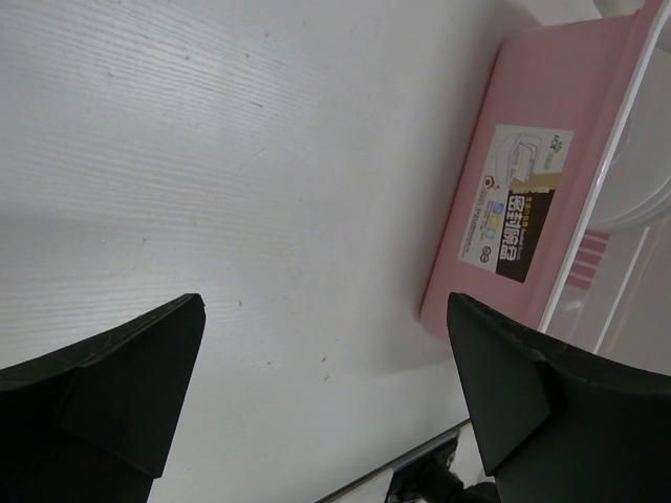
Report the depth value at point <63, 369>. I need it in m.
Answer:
0.08
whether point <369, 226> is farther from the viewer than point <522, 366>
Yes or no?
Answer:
Yes.
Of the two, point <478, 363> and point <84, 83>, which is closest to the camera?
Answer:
point <478, 363>
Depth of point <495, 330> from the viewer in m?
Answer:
0.11
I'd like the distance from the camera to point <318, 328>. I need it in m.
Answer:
0.39
